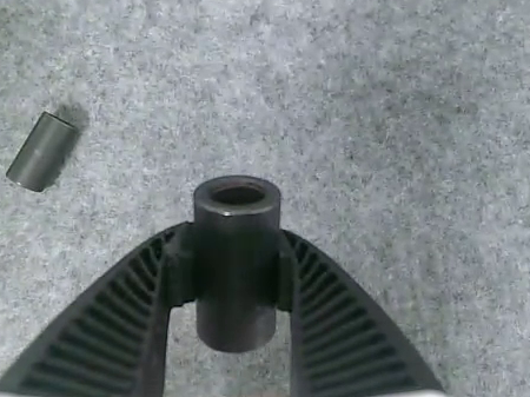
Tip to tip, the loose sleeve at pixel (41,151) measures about 35 millimeters.
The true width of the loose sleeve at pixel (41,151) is 19 millimeters.
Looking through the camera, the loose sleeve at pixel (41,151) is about 241 millimeters away.
